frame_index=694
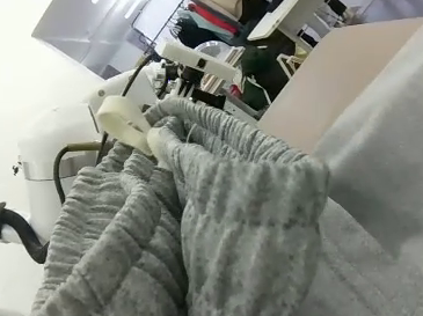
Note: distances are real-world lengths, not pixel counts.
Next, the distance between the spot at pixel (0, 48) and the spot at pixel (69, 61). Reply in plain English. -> Estimated: 0.75 meters.
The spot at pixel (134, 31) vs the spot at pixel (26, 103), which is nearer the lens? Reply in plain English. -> The closer one is the spot at pixel (26, 103).
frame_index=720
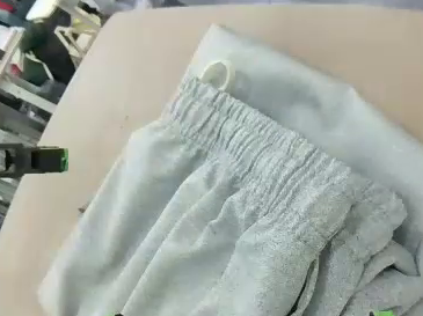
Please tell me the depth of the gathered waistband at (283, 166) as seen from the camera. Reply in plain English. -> Close to 0.25 meters.
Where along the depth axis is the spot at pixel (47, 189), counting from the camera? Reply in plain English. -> Somewhere near 0.64 meters.
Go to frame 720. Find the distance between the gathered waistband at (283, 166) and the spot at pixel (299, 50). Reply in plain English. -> ~0.13 meters
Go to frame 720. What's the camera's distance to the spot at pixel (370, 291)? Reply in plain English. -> Approximately 0.20 meters.
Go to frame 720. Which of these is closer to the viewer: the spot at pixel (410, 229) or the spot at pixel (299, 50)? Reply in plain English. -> The spot at pixel (410, 229), I think.
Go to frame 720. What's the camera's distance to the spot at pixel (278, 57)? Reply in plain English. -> Approximately 0.32 meters.
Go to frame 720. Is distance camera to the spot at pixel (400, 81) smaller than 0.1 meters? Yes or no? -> No.
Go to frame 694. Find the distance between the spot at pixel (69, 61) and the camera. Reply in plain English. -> Depth: 3.96 meters.
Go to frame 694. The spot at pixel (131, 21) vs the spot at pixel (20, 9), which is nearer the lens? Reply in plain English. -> The spot at pixel (20, 9), by the look of it.
